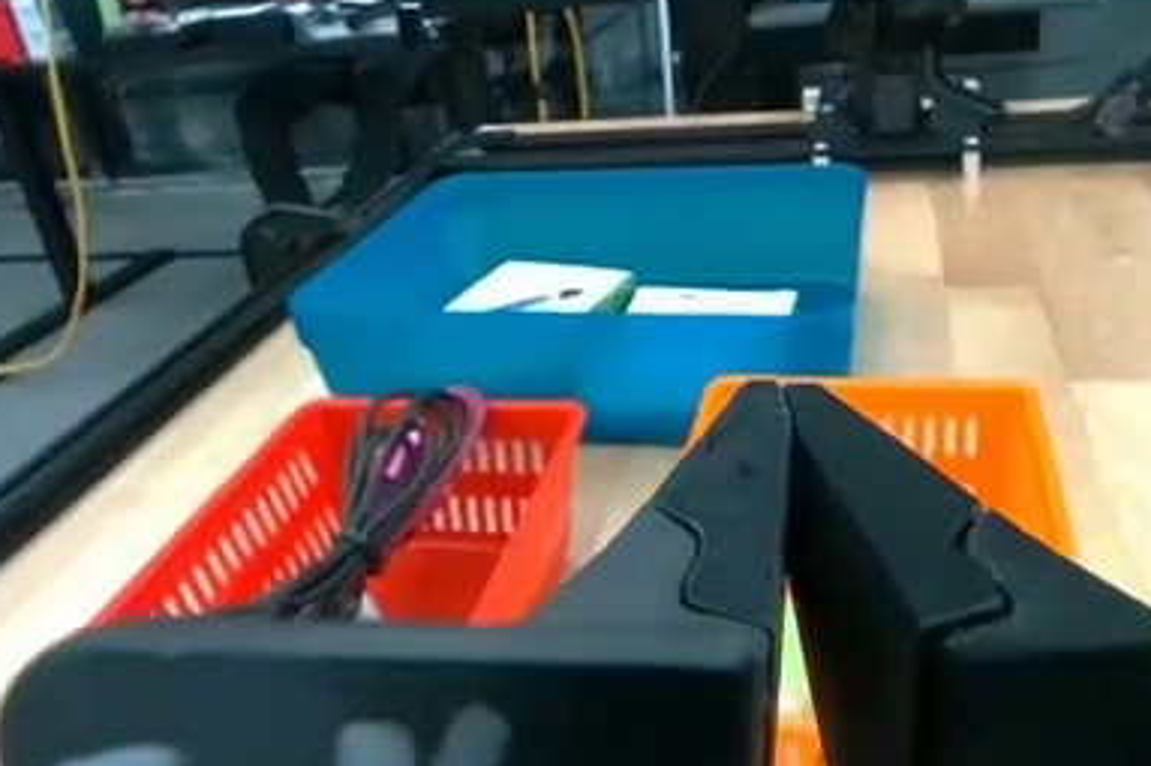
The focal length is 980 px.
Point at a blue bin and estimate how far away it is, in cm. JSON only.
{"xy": [752, 226], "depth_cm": 55.1}
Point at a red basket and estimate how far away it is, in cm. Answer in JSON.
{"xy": [223, 554], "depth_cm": 31.7}
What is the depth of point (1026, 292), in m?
0.523
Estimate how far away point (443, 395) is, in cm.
34.7
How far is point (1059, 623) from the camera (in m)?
0.058
